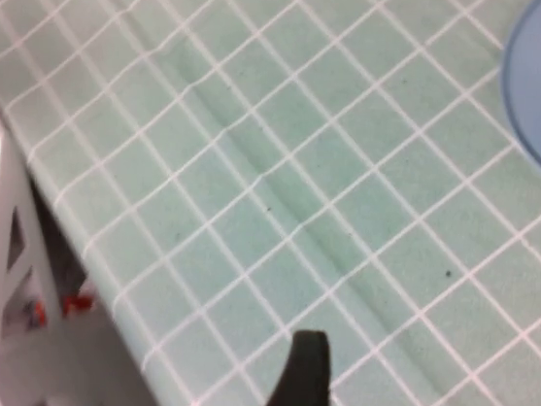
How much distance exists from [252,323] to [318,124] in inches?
6.03

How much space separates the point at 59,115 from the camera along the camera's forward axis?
48.6cm

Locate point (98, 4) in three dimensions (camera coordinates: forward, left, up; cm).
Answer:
(50.7, 14.6, 17.0)

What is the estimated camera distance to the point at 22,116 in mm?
494

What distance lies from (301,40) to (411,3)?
85 millimetres

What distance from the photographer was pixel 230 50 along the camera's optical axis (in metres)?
0.468

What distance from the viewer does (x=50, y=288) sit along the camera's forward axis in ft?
1.973

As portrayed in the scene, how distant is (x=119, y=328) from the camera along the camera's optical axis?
17.13 inches

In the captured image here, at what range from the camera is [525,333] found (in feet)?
1.222

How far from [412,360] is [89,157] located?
28.7cm

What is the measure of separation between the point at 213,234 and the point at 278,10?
0.611ft

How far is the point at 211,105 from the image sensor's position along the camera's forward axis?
459mm

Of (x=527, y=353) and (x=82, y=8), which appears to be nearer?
(x=527, y=353)

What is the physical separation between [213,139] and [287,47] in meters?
0.092

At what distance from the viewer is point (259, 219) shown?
42.6 cm

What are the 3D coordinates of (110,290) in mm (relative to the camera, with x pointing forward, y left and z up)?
(439, 120, -66)

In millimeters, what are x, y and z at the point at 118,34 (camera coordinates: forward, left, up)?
(494, 126, 141)

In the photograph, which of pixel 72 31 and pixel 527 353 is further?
pixel 72 31

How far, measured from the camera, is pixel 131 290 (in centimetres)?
43.3

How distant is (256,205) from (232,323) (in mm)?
87
